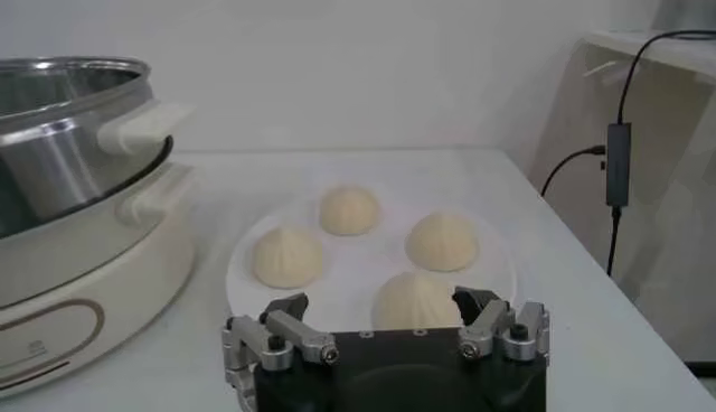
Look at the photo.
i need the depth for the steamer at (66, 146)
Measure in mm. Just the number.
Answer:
263
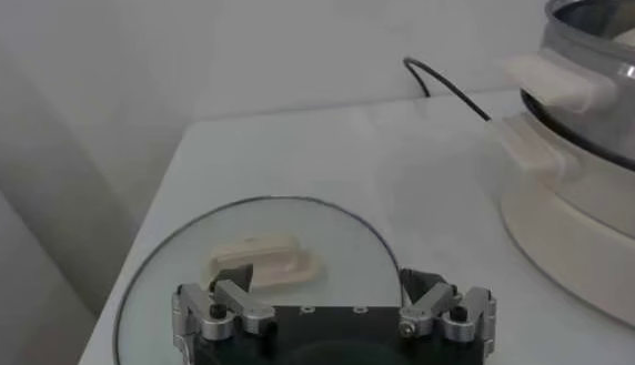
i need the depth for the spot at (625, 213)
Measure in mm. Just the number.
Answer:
262
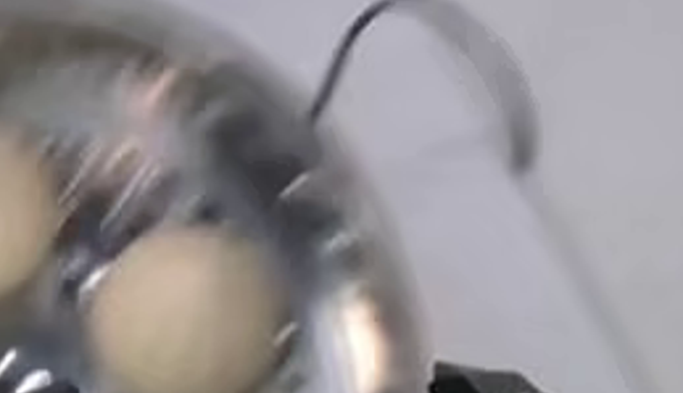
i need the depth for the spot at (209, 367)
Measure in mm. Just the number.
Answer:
319
